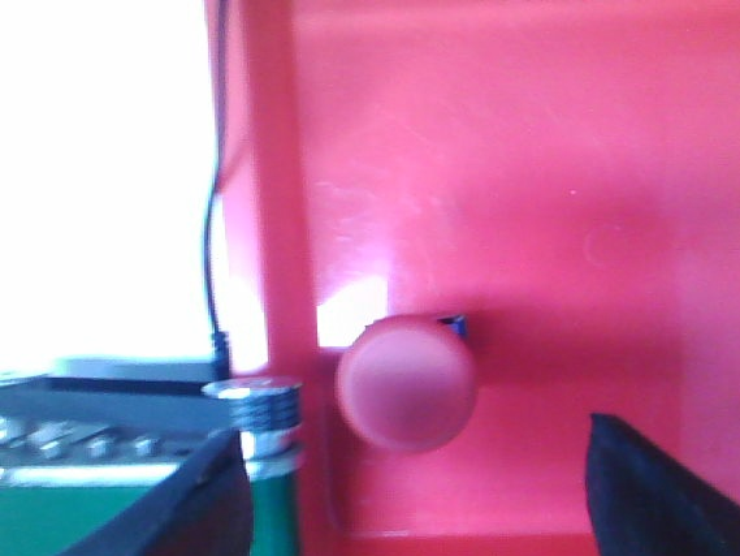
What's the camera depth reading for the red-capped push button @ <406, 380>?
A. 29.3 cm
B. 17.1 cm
B. 17.1 cm

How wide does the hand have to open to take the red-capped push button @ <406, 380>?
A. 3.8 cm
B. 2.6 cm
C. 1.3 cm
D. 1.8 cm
A. 3.8 cm

